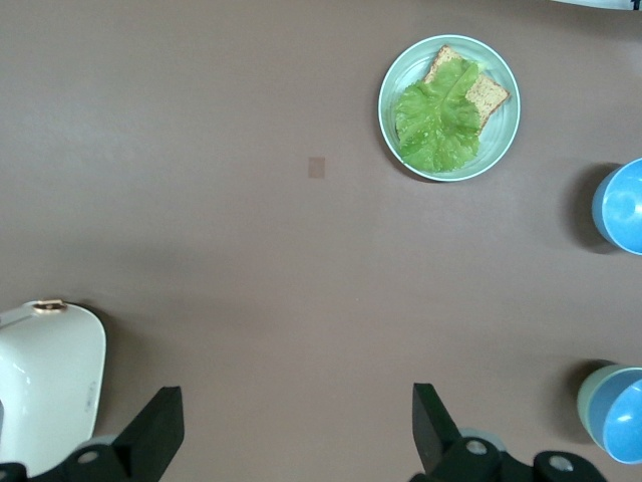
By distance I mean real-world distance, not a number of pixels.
The spot at pixel (199, 204) and the spot at pixel (356, 196) are 9.0 in apart.
The distance between the camera and the spot at pixel (300, 16) comes out to 21.4 in.
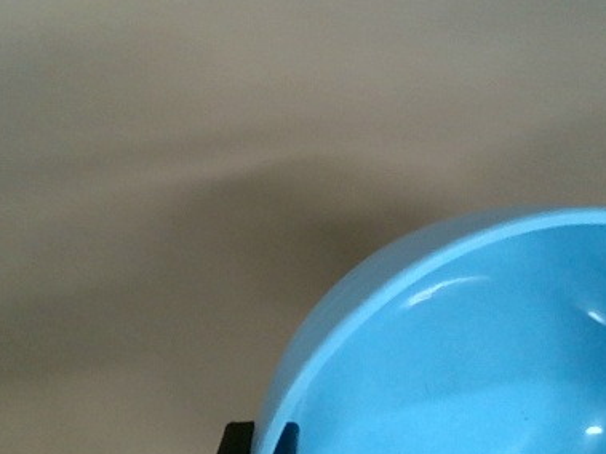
The spot at pixel (485, 95) and the spot at pixel (314, 187) are 2.9 in apart.
The distance between the camera and the spot at pixel (485, 95) comes out to 9.3 in.
